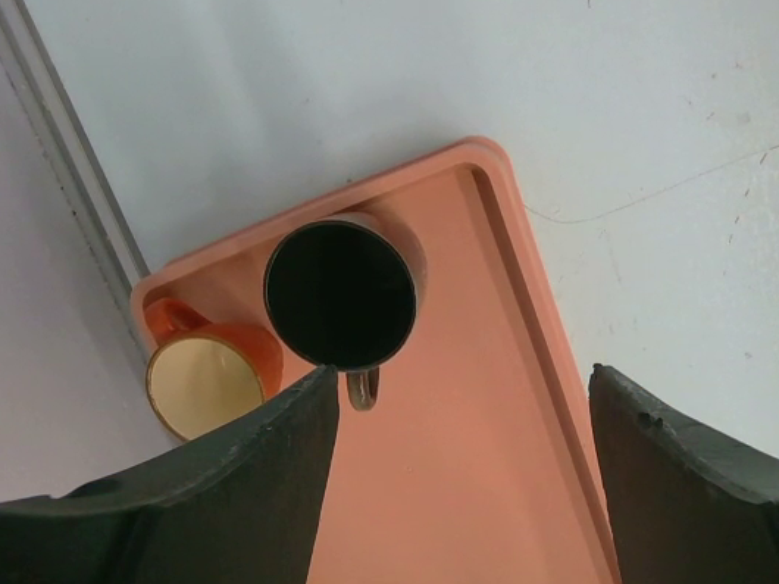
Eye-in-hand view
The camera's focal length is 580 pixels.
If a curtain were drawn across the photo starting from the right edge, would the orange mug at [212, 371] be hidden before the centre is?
no
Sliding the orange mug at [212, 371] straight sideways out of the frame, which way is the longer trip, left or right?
right
